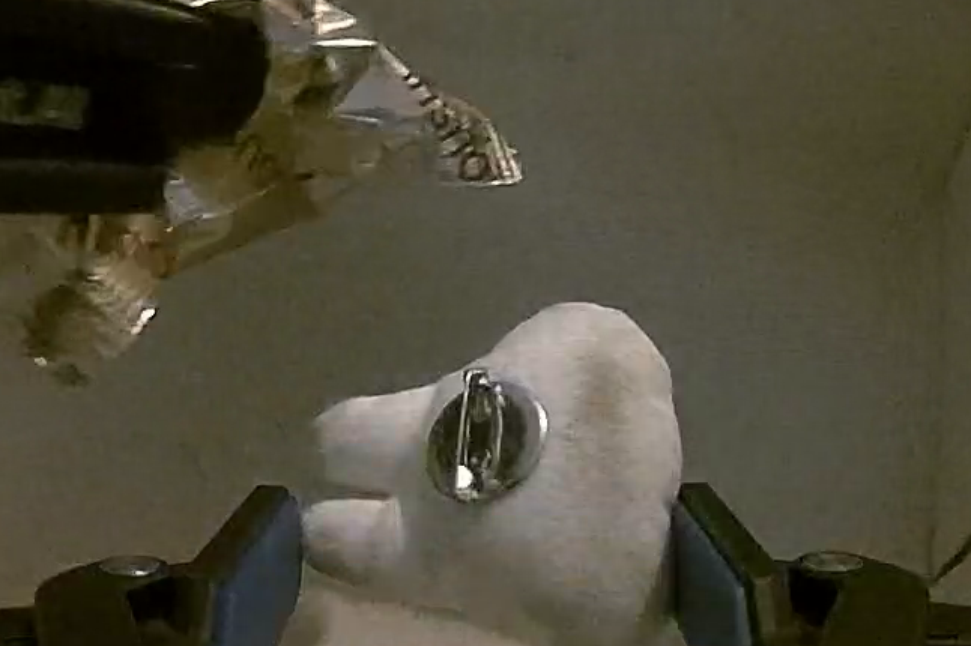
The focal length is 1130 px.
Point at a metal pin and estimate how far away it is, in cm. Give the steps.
Position in the image: (508, 482)
Opposite edges: (455, 501), (514, 384)
Span in pixels = sqrt((514 - 455)^2 + (501 - 384)^2) = 131 px
Actual span: about 1.5 cm
Depth = focal length * actual span / span in pixels = 1130 * 1.5 / 131 = 12.9 cm
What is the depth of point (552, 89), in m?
0.240
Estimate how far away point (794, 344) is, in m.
0.236
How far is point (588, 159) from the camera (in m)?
0.252
